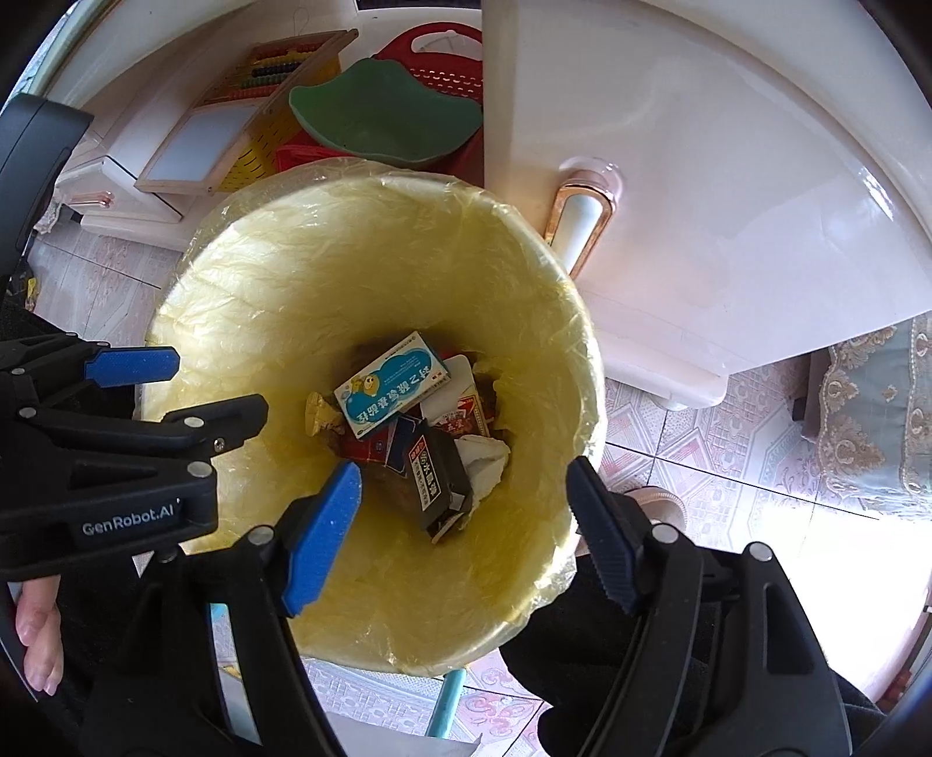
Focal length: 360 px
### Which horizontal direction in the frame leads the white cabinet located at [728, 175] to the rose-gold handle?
left

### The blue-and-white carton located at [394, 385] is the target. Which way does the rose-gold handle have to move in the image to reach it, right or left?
left

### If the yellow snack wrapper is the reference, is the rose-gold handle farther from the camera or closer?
closer

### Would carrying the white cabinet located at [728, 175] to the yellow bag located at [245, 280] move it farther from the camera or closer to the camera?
farther

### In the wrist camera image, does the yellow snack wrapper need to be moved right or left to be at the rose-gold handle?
right

